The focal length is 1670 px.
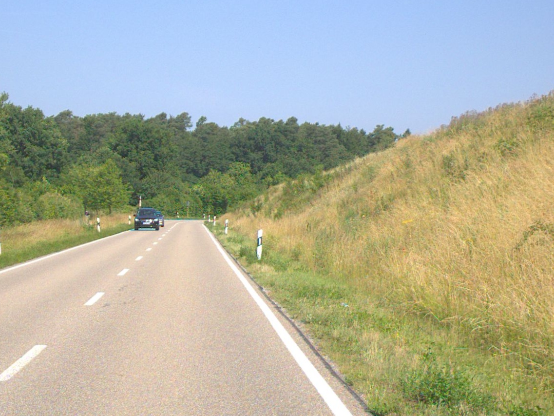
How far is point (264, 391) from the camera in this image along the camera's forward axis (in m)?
13.9

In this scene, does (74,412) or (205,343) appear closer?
(74,412)

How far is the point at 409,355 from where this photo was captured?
1680 centimetres

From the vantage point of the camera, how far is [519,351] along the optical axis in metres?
17.9

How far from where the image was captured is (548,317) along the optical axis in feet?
52.1

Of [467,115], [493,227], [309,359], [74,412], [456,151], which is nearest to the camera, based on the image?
[74,412]

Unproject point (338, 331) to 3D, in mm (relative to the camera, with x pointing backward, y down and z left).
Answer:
(-20414, 1505, -757)

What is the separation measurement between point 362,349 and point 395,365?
1946mm

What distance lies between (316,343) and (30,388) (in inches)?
219

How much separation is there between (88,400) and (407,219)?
31.4 metres

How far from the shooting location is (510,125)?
57.1 meters

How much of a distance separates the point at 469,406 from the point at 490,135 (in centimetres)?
4440

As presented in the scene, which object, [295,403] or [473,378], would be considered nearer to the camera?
[295,403]

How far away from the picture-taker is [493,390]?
13670 millimetres

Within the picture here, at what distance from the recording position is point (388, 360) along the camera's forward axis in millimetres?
16328

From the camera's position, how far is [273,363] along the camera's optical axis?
1653 cm

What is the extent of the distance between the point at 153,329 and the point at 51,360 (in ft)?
15.3

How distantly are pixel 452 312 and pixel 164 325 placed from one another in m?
3.96

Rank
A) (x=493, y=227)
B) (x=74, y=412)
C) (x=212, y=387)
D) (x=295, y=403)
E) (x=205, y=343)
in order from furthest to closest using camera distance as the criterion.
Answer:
1. (x=493, y=227)
2. (x=205, y=343)
3. (x=212, y=387)
4. (x=295, y=403)
5. (x=74, y=412)

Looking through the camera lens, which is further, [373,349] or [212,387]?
[373,349]

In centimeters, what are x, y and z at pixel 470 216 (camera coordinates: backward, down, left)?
(-3300, 17, -381)

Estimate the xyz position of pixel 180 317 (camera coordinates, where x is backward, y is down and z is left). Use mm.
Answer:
(-23453, 1527, 1357)

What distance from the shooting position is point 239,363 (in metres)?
16.6
